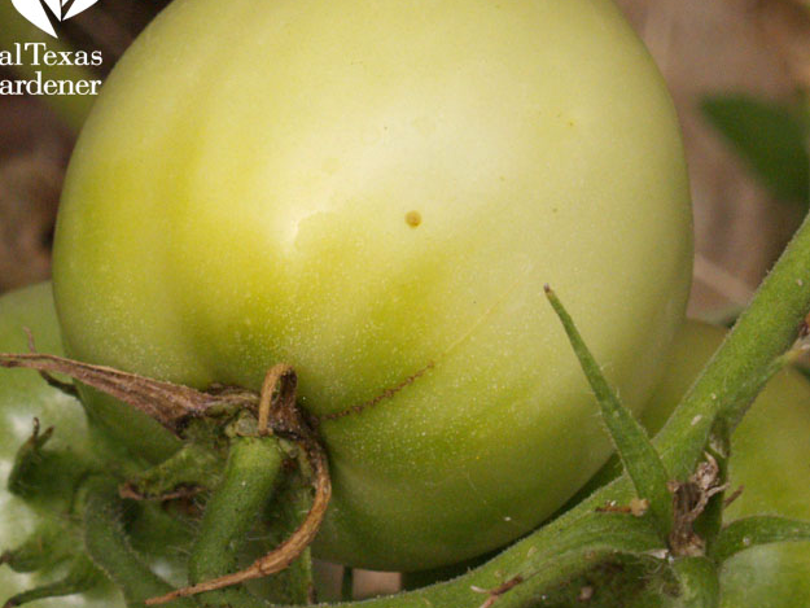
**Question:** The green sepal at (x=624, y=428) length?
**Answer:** 28mm

